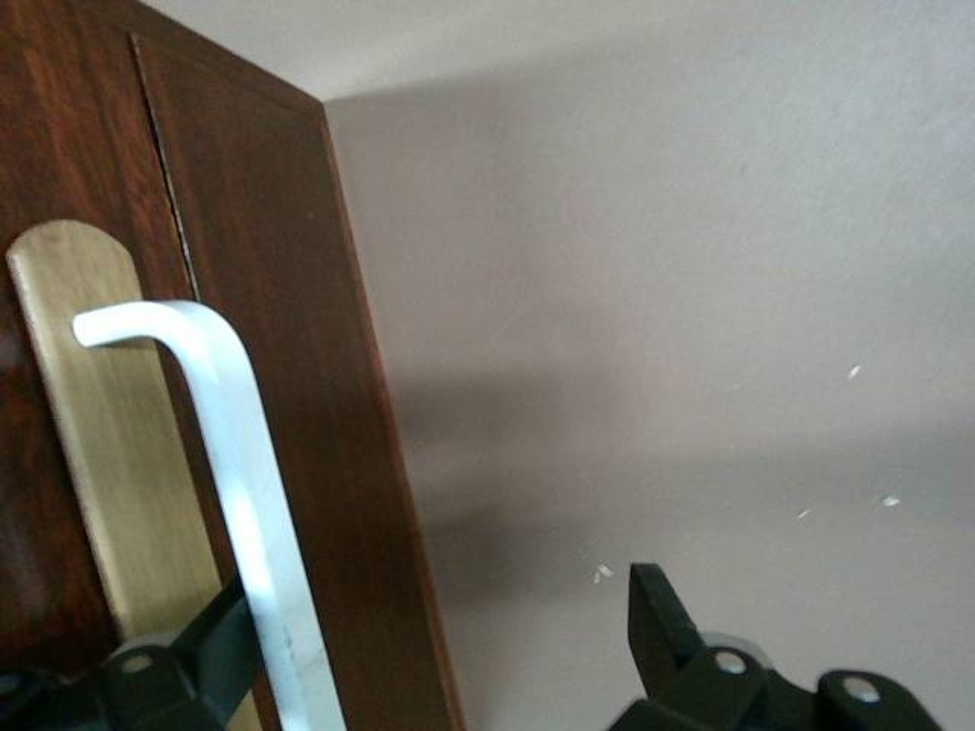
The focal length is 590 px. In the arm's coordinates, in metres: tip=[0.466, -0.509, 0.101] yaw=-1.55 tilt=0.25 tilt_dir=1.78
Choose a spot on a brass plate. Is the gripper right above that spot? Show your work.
Brass plate: pixel (84, 459)
Spot straight below the gripper: (529, 474)
Error right in the image ≈ -0.067 m
Error up in the image ≈ 0.050 m
Image right, in the arm's axes = (cos(yaw), sin(yaw)) = (cos(-1.55), sin(-1.55)) = (0.021, -1.000)
Image up, in the arm's axes = (-sin(yaw), cos(yaw)) = (1.000, 0.021)
Move = error right × image right + error up × image up = -0.067 × (0.021, -1.000) + 0.050 × (1.000, 0.021) = (0.049, 0.068) m
Target = tip + move = (0.466, -0.509) + (0.049, 0.068) = (0.515, -0.441) m
Length of the move = √(0.049² + 0.068²) = 0.084 m
Lined up (within 0.02 m)? 0.084 ≥ 0.02, so no
